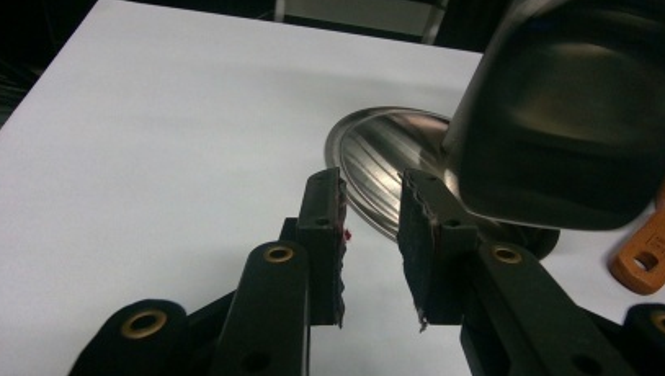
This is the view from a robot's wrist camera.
Is distance camera to point column 412, row 224 smaller than 16 cm?
[A] Yes [B] No
A
Estimate how far from the lens the broad steel utensil blade at column 572, row 115 is.
[A] 14.6 cm [B] 9.3 cm
A
At what distance from the camera does point column 394, row 161 appear?
[A] 21.5 cm [B] 13.8 cm [C] 8.9 cm
A
depth of point column 657, row 237
[A] 31.7 cm [B] 13.0 cm [C] 20.3 cm
C
Identify whichever of point column 20, row 226 and point column 425, row 249 lies farther from the camera.
[A] point column 20, row 226 [B] point column 425, row 249
A
Would you say point column 463, row 58 lies more than 70 cm from where the camera is?
[A] No [B] Yes
A
